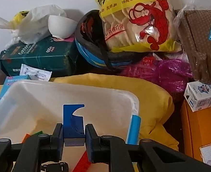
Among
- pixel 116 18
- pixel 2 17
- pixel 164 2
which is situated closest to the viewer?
pixel 164 2

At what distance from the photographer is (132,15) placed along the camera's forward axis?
45.0 cm

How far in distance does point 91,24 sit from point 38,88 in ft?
0.923

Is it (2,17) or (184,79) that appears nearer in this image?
(184,79)

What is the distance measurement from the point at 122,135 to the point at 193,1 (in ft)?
1.299

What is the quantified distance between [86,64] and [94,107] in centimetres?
25.7

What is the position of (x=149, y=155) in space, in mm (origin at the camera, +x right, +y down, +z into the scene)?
(21, 31, 77)

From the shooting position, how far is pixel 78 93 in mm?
358

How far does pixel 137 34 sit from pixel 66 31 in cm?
24.4

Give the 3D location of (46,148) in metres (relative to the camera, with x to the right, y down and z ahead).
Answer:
(-0.031, 0.034, 0.088)

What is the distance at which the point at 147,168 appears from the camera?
75 mm

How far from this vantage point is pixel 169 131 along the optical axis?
0.421 meters

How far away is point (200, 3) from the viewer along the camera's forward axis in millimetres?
413

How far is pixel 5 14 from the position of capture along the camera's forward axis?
64.2 centimetres

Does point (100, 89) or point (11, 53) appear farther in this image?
point (11, 53)

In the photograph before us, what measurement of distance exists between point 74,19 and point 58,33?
118 millimetres

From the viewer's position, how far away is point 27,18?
51.1 centimetres

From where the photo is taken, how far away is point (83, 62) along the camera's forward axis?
59.8 centimetres

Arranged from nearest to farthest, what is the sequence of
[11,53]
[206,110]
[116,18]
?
[206,110] → [116,18] → [11,53]

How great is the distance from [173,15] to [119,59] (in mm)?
193

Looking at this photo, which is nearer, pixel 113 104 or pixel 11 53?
pixel 113 104

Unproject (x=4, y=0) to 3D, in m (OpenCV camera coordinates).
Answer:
(-0.401, -0.356, 0.590)

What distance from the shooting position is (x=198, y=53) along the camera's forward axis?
12.97 inches
